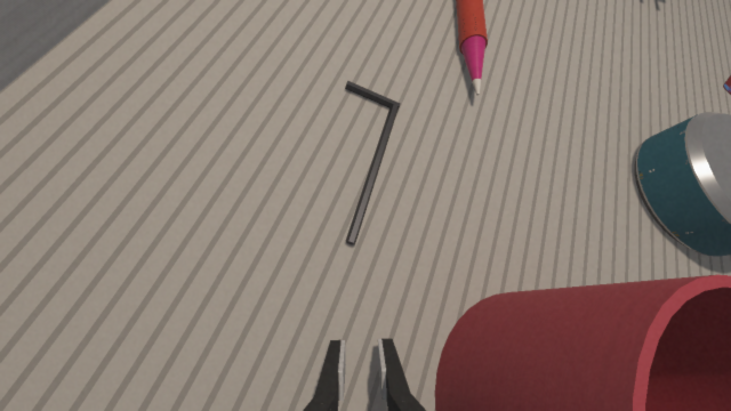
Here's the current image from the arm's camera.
dist the can at pixel column 690, row 182 to the marker at pixel column 472, row 37 (m) = 0.14
depth of the marker at pixel column 472, row 37 (m) = 0.18
nearer the camera, point column 627, row 103 or the hex key at pixel column 376, row 159 = hex key at pixel column 376, row 159
the can at pixel column 690, row 182 camera range (m) = 0.17
greater camera distance (point column 596, row 88, point column 568, row 151) = point column 596, row 88
point column 627, row 103–the hex key at pixel column 376, row 159 distance (m) = 0.21
